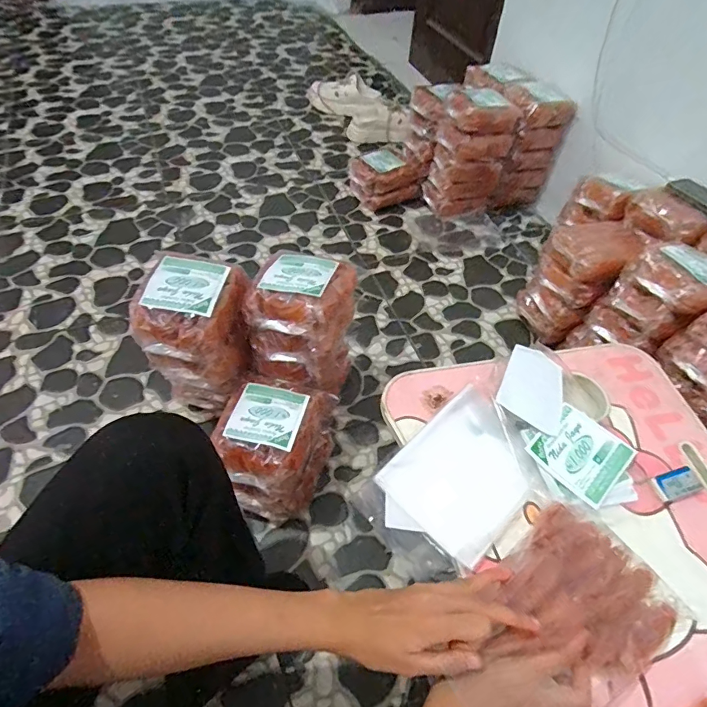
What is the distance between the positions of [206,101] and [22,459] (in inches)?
46.82

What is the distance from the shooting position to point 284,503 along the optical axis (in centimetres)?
64.9

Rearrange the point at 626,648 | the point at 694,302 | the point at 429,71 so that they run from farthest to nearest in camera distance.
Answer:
1. the point at 429,71
2. the point at 694,302
3. the point at 626,648

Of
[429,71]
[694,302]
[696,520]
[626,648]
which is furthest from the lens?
[429,71]

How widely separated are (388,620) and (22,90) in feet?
5.266

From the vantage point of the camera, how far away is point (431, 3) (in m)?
1.462

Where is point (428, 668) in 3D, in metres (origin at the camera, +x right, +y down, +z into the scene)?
(0.057, 0.239, 0.331)

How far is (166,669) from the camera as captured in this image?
31.2 centimetres

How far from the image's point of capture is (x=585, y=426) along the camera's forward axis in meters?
0.518

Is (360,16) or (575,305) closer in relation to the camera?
(575,305)

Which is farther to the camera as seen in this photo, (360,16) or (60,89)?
(360,16)

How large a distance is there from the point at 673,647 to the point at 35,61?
1912 mm

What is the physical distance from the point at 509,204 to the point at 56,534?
1.178 meters

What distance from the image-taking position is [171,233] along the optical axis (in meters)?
1.043

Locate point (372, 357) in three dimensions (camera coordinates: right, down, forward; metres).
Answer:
(0.040, 0.007, 0.888)

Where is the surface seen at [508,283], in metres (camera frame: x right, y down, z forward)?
(0.363, -0.165, 1.022)

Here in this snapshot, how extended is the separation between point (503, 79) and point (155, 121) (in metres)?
0.975

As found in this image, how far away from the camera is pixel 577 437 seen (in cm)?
51.1

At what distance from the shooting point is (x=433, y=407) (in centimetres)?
55.2

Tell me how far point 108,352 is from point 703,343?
999 mm

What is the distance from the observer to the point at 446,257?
1056mm

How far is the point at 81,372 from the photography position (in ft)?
2.658

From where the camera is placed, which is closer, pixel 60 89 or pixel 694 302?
pixel 694 302
